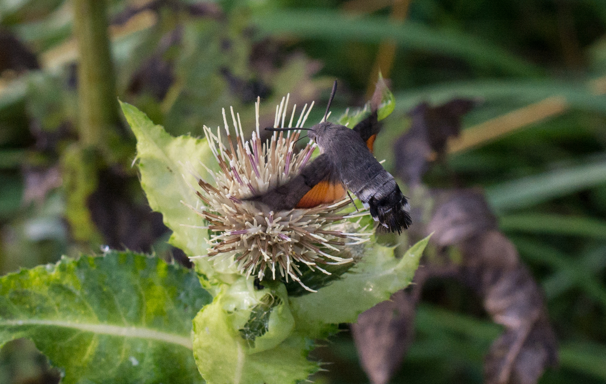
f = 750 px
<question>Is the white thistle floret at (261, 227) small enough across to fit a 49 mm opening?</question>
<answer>Yes.</answer>
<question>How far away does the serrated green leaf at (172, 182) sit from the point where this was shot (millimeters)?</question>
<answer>154 mm, roughly.</answer>
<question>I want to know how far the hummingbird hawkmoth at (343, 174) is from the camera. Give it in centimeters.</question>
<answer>Somewhere near 14 cm.</answer>
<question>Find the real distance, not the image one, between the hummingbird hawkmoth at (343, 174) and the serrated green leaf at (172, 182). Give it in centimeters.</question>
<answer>Estimated: 4 cm.</answer>
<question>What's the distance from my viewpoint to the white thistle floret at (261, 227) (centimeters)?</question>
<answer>The depth is 14 cm.</answer>
